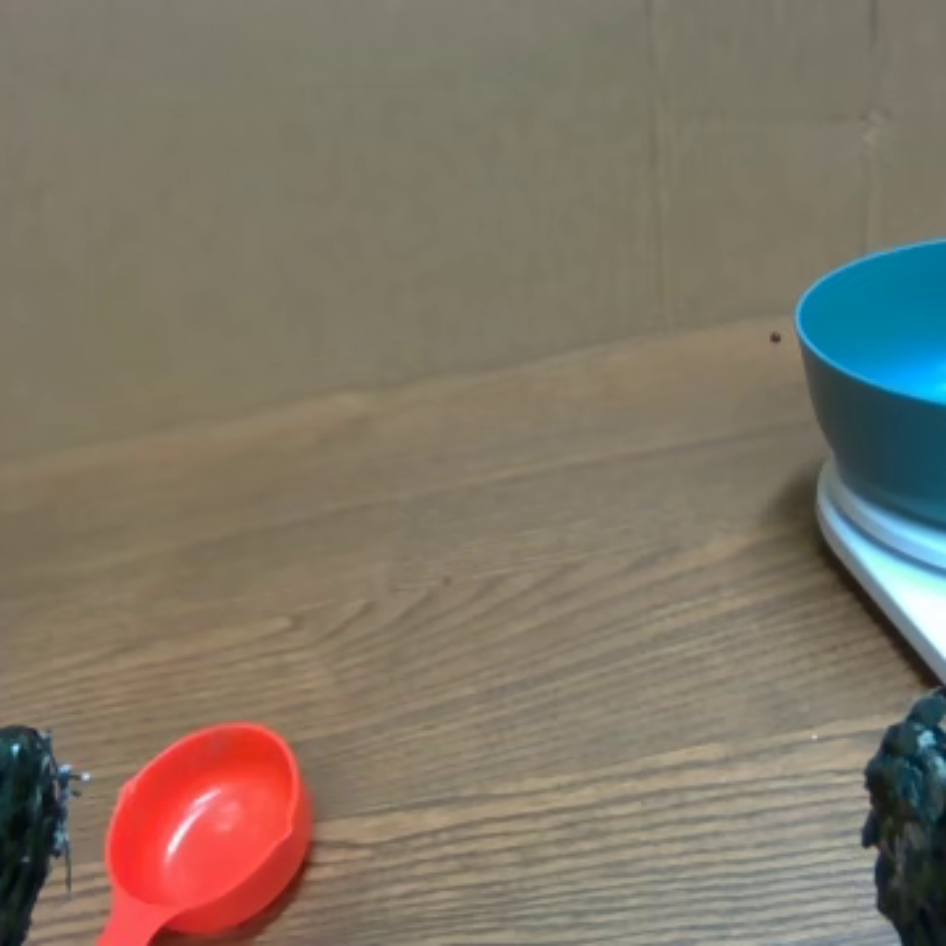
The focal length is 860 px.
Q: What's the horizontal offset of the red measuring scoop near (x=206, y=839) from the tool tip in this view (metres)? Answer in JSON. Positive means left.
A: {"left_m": 0.090}
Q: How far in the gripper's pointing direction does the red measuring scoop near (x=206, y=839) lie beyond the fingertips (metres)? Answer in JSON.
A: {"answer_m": 0.129}
